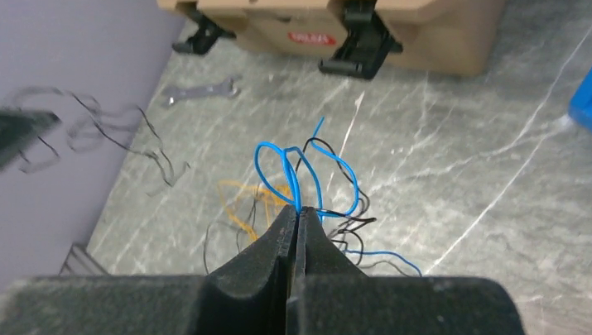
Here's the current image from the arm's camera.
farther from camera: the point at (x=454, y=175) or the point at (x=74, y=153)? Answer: the point at (x=74, y=153)
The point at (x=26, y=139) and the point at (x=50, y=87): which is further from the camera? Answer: the point at (x=50, y=87)
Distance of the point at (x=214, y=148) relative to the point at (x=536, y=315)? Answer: ~499 mm
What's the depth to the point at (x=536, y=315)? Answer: ~308 mm
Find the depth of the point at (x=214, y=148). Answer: ~621 mm
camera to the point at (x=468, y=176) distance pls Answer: ~375 mm
